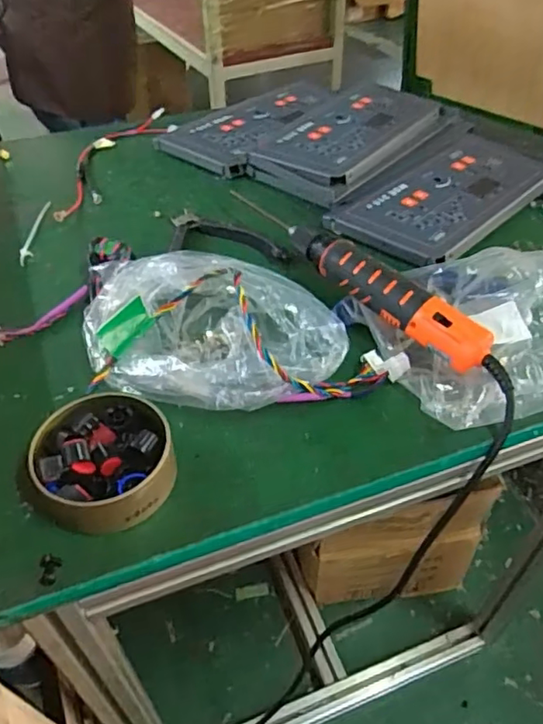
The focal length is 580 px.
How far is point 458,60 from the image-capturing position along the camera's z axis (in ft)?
4.806

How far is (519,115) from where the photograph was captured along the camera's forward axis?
1.420 meters

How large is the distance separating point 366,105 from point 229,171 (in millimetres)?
227

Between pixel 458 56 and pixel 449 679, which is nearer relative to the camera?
pixel 449 679

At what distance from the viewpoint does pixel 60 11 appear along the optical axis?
1.458 metres

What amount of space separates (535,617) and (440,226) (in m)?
0.795

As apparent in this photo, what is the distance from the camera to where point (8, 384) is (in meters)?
0.509

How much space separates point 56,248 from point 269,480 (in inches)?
15.11

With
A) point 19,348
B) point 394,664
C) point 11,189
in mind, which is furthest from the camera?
point 394,664

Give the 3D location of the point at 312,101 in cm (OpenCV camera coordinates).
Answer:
(6.1, -38.8, 86.4)

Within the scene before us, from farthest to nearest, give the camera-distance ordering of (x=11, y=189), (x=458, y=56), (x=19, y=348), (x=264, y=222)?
(x=458, y=56), (x=11, y=189), (x=264, y=222), (x=19, y=348)

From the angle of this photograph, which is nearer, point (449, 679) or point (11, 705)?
point (11, 705)

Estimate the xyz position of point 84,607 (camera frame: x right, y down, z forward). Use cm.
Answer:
(-12.9, 17.0, 40.0)

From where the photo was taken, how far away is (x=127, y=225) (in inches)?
26.62

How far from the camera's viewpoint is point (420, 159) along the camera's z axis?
0.729 meters

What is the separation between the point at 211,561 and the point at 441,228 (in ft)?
1.381

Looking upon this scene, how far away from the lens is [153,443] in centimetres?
42.4

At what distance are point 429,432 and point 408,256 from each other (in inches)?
8.76

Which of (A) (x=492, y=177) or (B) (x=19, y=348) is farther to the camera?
(A) (x=492, y=177)

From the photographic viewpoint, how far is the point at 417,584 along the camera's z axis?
1055 millimetres

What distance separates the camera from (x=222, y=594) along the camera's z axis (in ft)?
3.504

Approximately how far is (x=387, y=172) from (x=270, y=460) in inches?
16.88

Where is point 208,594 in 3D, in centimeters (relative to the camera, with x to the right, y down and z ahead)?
(-11.7, 43.0, 106.8)
